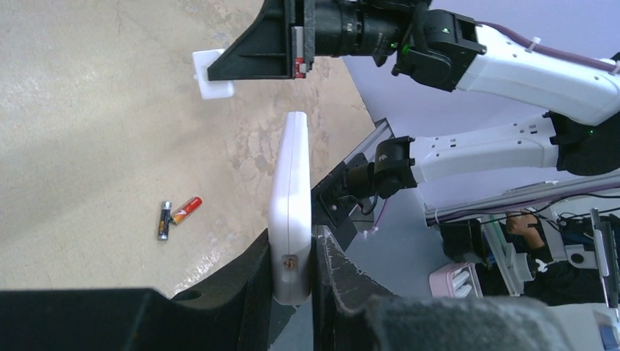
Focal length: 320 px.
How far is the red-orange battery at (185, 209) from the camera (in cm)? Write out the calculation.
True size ≈ 4.1 cm
Opposite edges: (172, 221), (199, 198)
Size in pixels = √((199 − 172)² + (221 − 198)²) = 35 px
Depth = focal length × true size ÷ size in pixels = 320 × 4.1 ÷ 35 = 37.5 cm
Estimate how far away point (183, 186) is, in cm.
37.4
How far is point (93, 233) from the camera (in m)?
0.293
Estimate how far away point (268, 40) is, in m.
0.314
